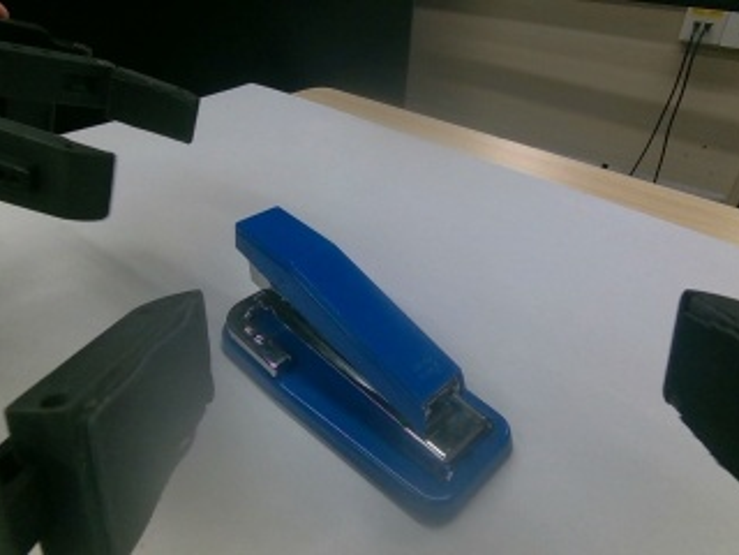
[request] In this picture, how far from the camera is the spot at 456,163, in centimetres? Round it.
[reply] The spot at 456,163 sits about 39 cm away.
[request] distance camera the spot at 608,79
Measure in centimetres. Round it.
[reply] 127 cm from the camera.
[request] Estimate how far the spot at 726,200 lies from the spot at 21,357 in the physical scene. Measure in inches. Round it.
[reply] Roughly 59 in in a straight line.
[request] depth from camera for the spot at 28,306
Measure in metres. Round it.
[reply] The spot at 28,306 sits about 0.26 m away.
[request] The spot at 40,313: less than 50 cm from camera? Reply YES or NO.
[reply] YES
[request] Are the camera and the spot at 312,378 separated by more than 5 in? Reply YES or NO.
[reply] YES
